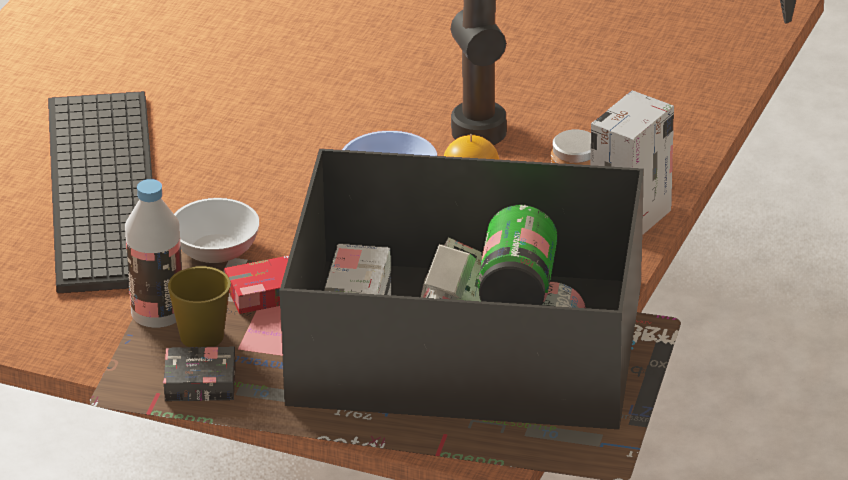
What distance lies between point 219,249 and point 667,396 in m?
1.22

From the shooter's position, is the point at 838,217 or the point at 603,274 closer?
the point at 603,274

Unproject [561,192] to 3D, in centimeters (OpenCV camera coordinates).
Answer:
(16.8, -5.8, 465.3)

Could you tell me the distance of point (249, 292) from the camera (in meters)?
4.67

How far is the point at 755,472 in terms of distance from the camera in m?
5.59

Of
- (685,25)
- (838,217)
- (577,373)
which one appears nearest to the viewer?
(577,373)

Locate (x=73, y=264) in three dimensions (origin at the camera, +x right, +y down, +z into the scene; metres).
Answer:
(-0.437, 0.031, 4.738)

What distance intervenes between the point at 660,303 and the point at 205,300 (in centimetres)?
144.8

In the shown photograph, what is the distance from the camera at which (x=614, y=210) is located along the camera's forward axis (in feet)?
15.28

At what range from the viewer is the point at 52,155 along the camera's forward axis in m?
4.95

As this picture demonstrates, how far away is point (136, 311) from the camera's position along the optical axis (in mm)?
4655

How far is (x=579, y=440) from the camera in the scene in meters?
4.46

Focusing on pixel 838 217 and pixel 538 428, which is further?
pixel 838 217

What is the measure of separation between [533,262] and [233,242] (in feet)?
1.56

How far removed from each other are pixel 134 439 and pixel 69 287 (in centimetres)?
99.6

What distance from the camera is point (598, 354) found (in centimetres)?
441.8

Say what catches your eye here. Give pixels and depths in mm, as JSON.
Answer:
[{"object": "block", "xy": [450, 271], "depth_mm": 4541}, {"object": "keyboard", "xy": [95, 185], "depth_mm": 4881}]

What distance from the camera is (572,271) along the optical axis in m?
4.72
